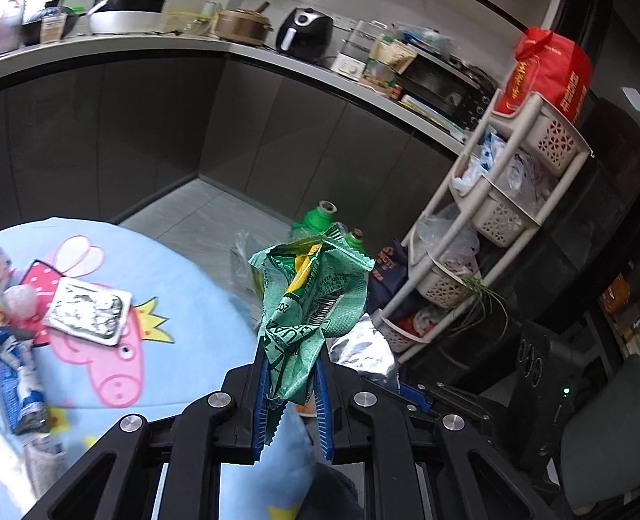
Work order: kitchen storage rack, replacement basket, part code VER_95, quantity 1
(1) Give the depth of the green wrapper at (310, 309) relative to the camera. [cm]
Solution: 12.3 cm
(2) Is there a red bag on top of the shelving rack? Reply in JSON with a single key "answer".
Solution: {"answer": "yes"}
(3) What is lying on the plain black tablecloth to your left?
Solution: The tablecloth isn't plain black; it is light blue with a pink cartoon character, and a few small items and packets are lying on it.
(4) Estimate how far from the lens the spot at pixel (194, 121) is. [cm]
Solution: 117.0 cm
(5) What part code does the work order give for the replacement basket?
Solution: VER_95
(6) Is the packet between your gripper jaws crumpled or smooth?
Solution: The packet between your jaws is crumpled.
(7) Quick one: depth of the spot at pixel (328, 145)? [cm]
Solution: 120.9 cm
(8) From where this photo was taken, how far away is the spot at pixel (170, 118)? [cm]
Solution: 99.6 cm
